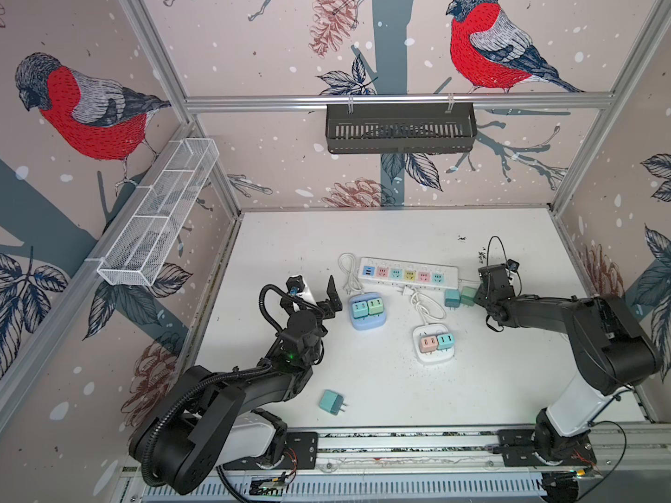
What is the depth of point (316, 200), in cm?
125.8
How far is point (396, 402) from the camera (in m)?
0.82
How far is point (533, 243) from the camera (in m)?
1.14
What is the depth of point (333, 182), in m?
1.20
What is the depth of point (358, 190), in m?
1.23
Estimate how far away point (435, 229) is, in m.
1.18
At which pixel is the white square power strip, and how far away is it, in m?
(433, 342), 0.832 m
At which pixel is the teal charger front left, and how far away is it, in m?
(360, 308), 0.894 m
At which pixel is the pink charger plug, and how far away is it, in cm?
(428, 344), 83.0 cm
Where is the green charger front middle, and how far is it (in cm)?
(373, 306), 90.4 cm
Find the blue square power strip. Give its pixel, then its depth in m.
(375, 322), 0.931 m
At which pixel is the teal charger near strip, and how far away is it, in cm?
(452, 298), 97.0 cm
